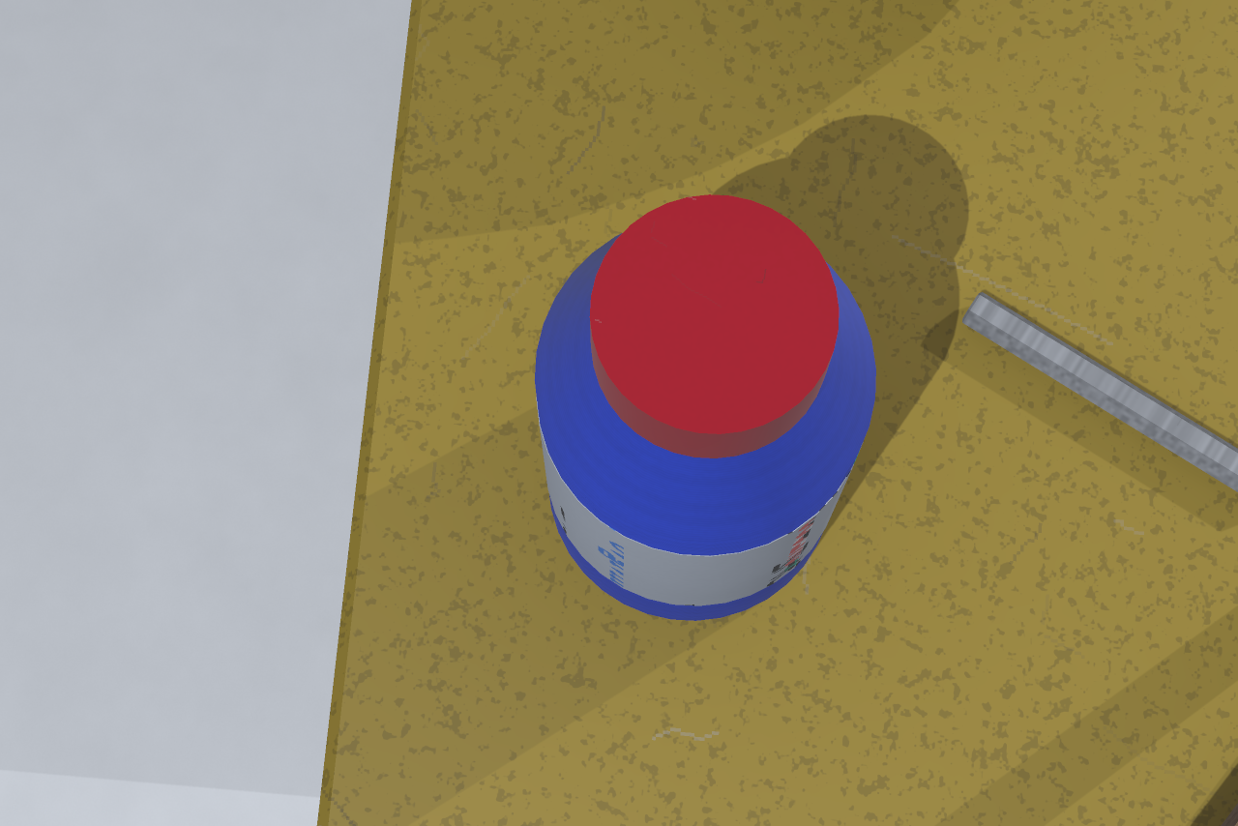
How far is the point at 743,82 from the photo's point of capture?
39.0 cm

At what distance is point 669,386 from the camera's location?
280 millimetres

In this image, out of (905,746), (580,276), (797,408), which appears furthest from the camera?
(905,746)

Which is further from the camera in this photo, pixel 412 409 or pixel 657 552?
pixel 412 409

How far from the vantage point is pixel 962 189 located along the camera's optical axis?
0.386 meters

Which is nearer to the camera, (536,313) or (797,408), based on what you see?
(797,408)

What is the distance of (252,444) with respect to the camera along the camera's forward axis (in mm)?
1207

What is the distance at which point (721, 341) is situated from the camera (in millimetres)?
282

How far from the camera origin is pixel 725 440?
28.3 cm

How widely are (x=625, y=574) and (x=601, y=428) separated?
1.94 inches

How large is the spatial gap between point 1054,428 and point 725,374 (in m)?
0.111

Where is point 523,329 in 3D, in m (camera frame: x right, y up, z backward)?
(-0.015, 0.014, -0.380)

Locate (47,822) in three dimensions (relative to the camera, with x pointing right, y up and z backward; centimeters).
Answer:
(-28.2, -20.2, -116.1)

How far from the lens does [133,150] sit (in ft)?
4.088

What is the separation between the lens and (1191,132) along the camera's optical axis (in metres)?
0.388

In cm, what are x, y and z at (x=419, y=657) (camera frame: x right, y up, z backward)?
(-3.1, -3.8, -36.7)

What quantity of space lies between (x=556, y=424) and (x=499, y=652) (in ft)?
0.237

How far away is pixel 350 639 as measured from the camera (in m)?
0.368

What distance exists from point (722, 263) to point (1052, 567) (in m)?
0.112

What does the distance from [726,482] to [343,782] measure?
9.9cm

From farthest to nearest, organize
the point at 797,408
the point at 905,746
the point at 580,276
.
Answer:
the point at 905,746 → the point at 580,276 → the point at 797,408

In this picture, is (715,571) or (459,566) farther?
(459,566)

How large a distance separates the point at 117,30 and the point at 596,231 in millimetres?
934
